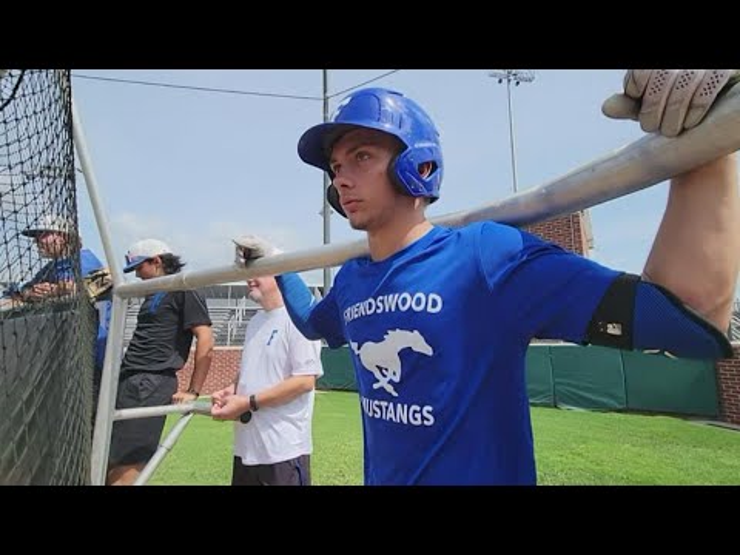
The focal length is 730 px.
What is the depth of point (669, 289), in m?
1.21
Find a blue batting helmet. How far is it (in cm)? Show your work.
Pixel: (389, 122)
Edges: (310, 128), (441, 153)
Size in pixels = √((441 - 310)² + (153 - 128)²) = 133 px
Real size ≈ 28.7 cm
Distance from the camera = focal length · real size / size in pixels = 730 · 28.7 / 133 = 157.5 cm
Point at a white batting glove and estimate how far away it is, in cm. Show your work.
Pixel: (252, 248)
Edges: (236, 250), (281, 250)
Size in pixels = 281 - 236 = 45 px
Real size ≈ 12.6 cm
Distance from the camera = focal length · real size / size in pixels = 730 · 12.6 / 45 = 204.4 cm
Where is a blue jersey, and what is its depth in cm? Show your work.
Pixel: (455, 349)
Edges: (372, 481), (526, 235)
Size in pixels = √((526 - 372)² + (481 - 235)²) = 290 px
Real size ≈ 56.4 cm
Distance from the camera = focal length · real size / size in pixels = 730 · 56.4 / 290 = 142.0 cm
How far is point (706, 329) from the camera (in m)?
1.19
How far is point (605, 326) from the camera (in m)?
1.25
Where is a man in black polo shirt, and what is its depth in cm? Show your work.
Pixel: (158, 359)
Edges: (130, 483), (170, 248)
Size in pixels = √((170 - 130)² + (483 - 248)²) = 238 px
Real size ≈ 105.1 cm
Distance from the camera = focal length · real size / size in pixels = 730 · 105.1 / 238 = 322.4 cm
